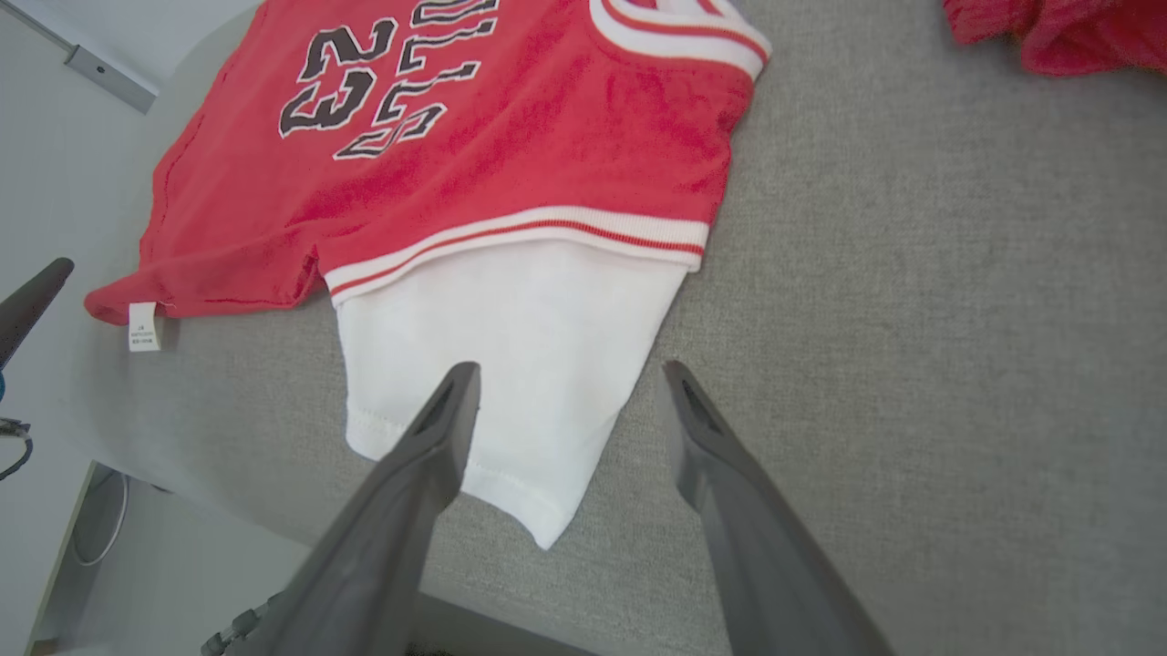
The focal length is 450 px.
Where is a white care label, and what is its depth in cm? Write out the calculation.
Location: (143, 333)
Endpoints: (142, 302), (145, 351)
Apparent size = sqrt((145 - 142)^2 + (351 - 302)^2) = 49 px
Actual size: about 3.1 cm
Depth = focal length * actual size / apparent size = 450 * 3.1 / 49 = 28.5 cm
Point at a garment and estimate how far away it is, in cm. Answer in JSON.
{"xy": [451, 156], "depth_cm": 19.7}
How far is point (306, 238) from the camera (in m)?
0.221
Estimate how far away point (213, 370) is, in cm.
25.4
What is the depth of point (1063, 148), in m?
0.118
